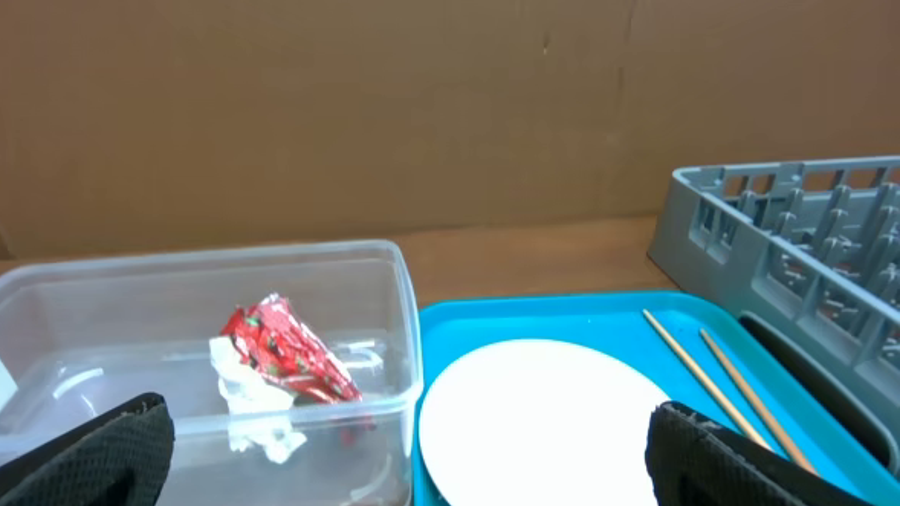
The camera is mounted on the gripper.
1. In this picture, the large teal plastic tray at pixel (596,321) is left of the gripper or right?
Right.
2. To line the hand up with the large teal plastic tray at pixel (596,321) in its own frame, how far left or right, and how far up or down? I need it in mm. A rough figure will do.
176 mm to the right and 202 mm down.
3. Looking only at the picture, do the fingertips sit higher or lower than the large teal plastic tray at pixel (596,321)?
Lower.
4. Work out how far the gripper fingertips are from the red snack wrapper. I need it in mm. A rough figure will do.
275 mm.
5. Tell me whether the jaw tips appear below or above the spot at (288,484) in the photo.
Above.
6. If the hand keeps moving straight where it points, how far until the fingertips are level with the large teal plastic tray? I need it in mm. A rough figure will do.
324 mm.
